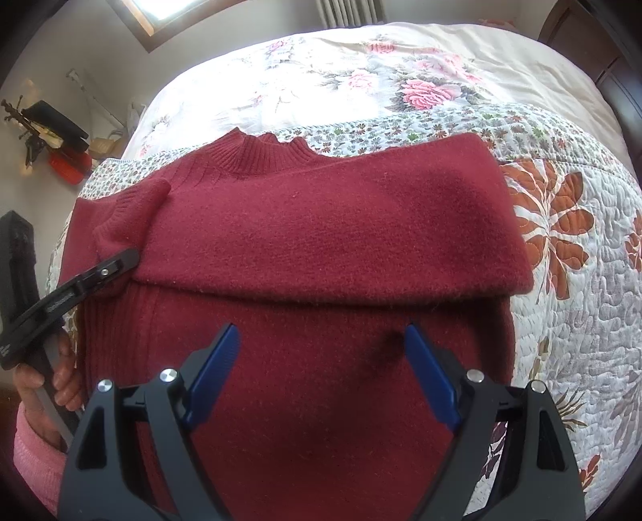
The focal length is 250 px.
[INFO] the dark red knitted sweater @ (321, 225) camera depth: 15.9 centimeters.
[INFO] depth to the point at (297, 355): 12.7 centimeters.
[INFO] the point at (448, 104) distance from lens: 38.7 centimeters.
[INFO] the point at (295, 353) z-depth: 12.8 centimeters.
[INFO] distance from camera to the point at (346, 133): 32.1 centimeters.
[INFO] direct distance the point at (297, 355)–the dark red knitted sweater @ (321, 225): 8.3 centimeters.
